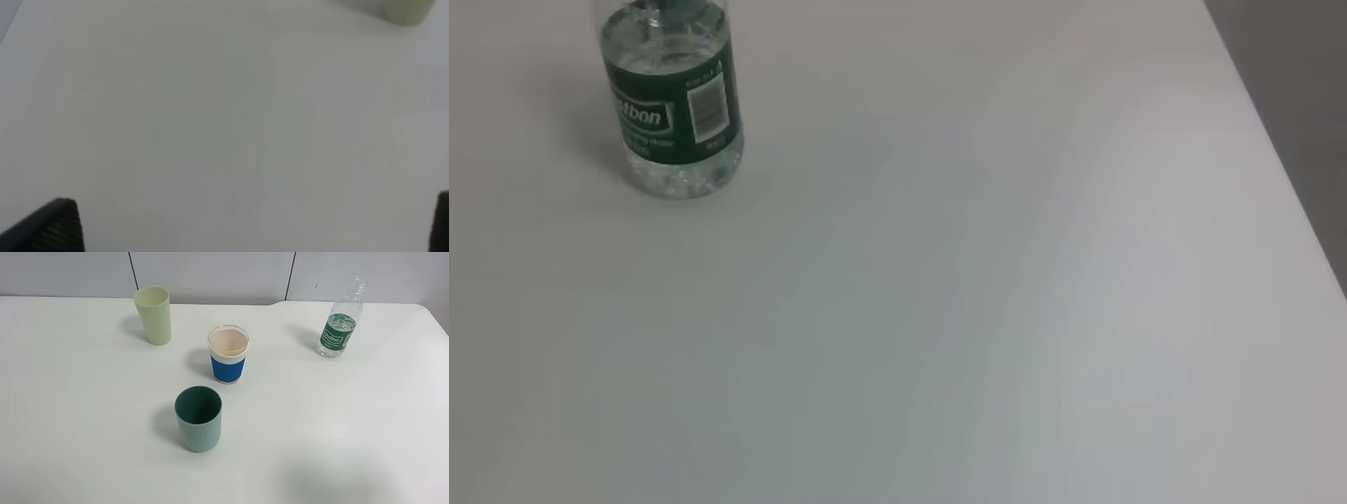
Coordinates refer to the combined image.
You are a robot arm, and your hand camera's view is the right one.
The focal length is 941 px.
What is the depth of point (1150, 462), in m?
0.392
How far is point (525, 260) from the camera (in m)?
0.452
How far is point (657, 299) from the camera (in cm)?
44.0
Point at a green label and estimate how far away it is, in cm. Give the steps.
Pixel: (670, 113)
Endpoints: (618, 119), (736, 97)
Size in the image = √((736 − 618)² + (119 − 97)²) = 120 px
Physical size ≈ 5.7 cm
Depth = focal length × physical size / size in the image = 941 × 5.7 / 120 = 44.7 cm
